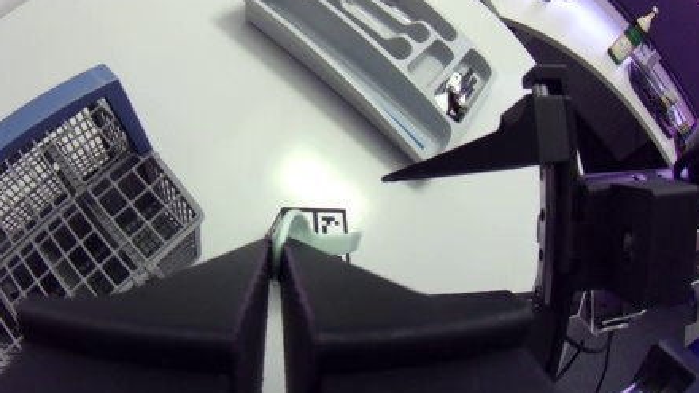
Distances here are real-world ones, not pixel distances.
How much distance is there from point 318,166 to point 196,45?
23.2 centimetres

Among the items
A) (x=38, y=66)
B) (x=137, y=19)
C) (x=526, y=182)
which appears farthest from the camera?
(x=526, y=182)

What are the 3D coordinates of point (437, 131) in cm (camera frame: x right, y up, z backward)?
(12.3, 8.6, -48.0)

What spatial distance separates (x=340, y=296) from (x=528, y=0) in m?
1.161

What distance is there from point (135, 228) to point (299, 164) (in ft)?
0.719

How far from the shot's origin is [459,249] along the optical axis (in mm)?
437

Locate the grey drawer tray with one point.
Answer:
(361, 27)

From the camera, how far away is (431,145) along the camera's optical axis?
480 mm

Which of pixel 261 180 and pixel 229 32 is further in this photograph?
pixel 229 32

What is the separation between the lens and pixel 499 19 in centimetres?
73.3

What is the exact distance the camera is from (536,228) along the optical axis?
50.4 centimetres

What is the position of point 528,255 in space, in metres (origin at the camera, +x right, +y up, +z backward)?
(0.264, -0.090, -0.479)

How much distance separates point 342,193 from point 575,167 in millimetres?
287

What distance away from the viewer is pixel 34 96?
30.3 centimetres

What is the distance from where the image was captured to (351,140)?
1.441 ft

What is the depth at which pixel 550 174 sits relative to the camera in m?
0.149

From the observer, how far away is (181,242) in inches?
8.92

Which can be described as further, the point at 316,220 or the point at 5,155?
the point at 316,220
